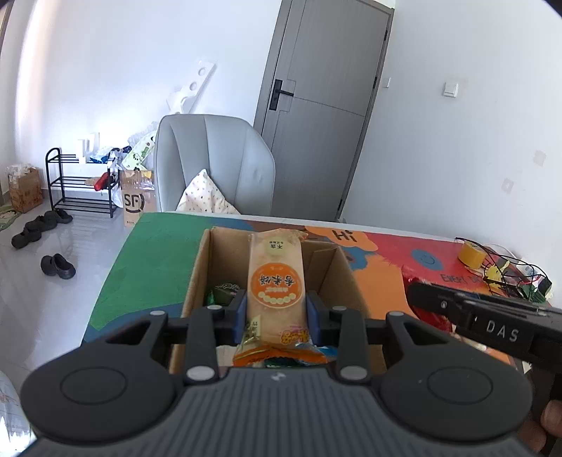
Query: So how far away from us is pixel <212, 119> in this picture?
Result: 34.0 inches
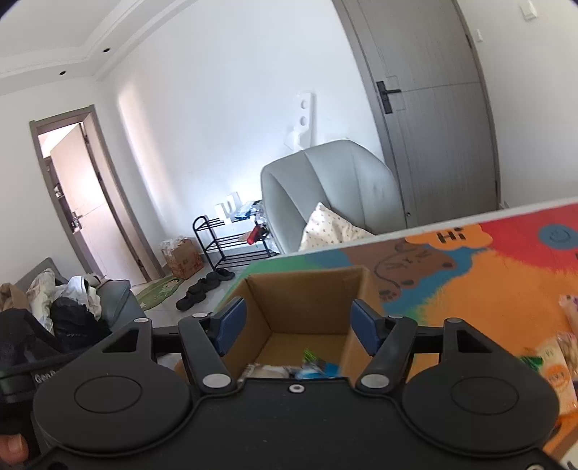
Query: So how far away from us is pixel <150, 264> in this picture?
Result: 101.4 inches
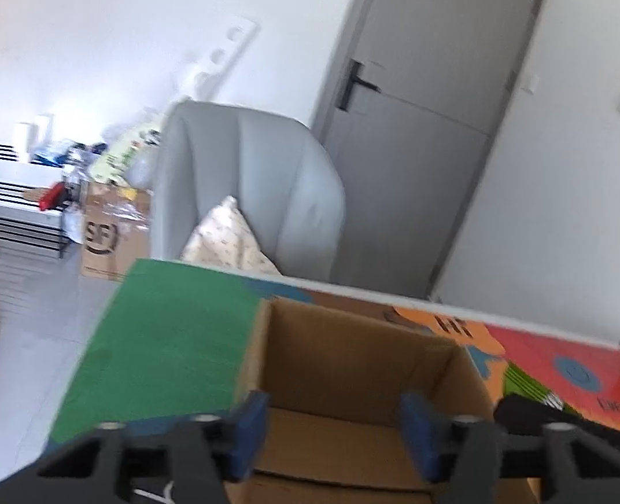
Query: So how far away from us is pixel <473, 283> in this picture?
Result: 74.8 inches
